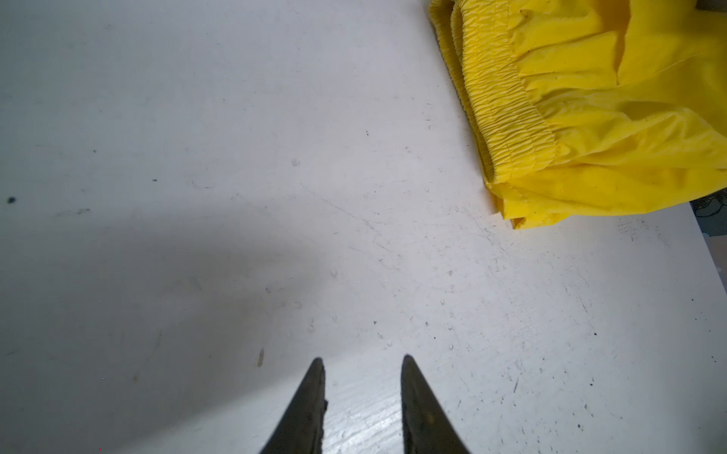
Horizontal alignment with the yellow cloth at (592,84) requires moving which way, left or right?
Right.
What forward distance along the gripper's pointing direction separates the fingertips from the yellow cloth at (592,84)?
About 7.5 inches.
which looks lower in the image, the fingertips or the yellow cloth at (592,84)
The fingertips.
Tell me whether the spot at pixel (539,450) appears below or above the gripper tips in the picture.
Below.
